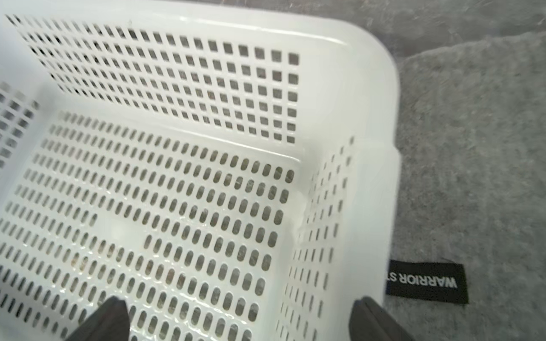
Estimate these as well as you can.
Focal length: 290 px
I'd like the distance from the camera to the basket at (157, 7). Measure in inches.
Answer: 6.5 in
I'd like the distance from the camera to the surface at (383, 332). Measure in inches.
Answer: 3.3 in
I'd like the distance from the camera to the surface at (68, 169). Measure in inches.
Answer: 9.5 in
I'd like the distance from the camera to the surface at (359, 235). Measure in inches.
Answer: 4.7 in
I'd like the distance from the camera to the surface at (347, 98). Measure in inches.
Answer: 6.4 in
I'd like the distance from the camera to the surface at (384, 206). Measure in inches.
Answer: 4.8 in
